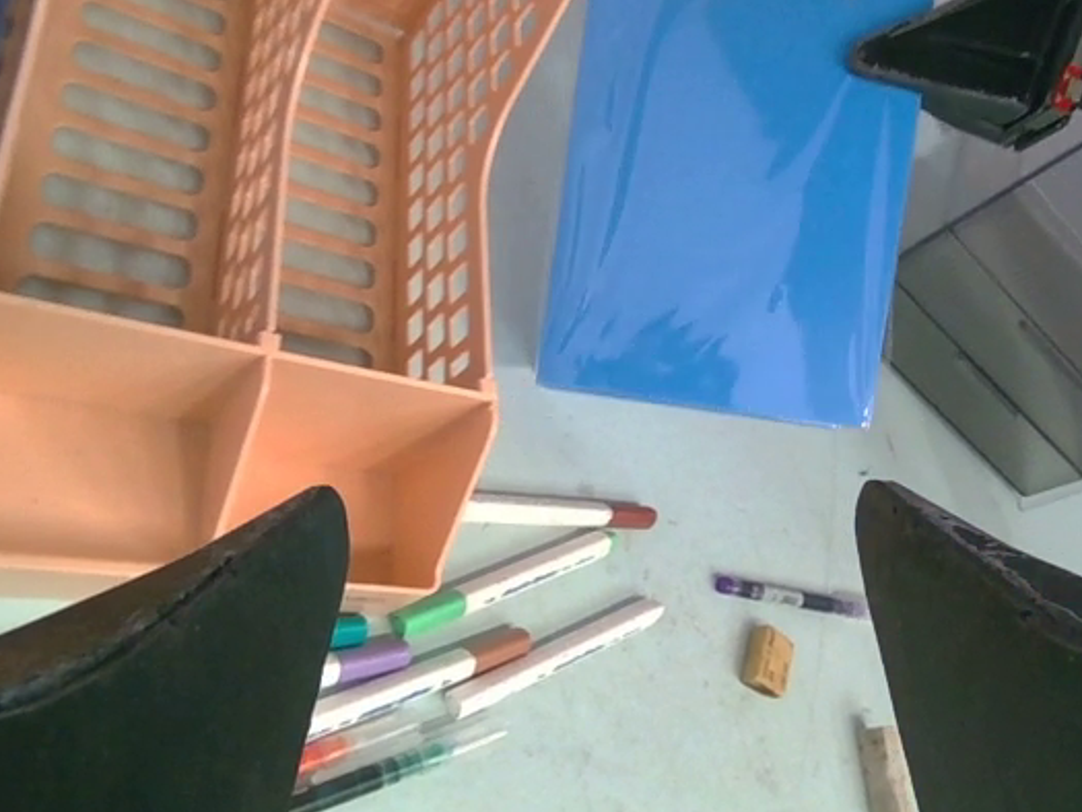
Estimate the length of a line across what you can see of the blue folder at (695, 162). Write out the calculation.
Actual size ≈ 15.5 cm
Opposite edges: (572, 145), (906, 193)
Apparent size = √((906 − 572)² + (193 − 145)²) = 337 px
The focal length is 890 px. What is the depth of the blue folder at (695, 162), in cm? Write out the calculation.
Distance = focal length × actual size / apparent size = 890 × 15.5 / 337 = 40.9 cm
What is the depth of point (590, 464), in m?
0.461
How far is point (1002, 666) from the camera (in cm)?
9.3
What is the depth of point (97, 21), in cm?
38.8
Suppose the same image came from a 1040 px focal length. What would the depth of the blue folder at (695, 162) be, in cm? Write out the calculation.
Distance = focal length × actual size / apparent size = 1040 × 15.5 / 337 = 47.8 cm
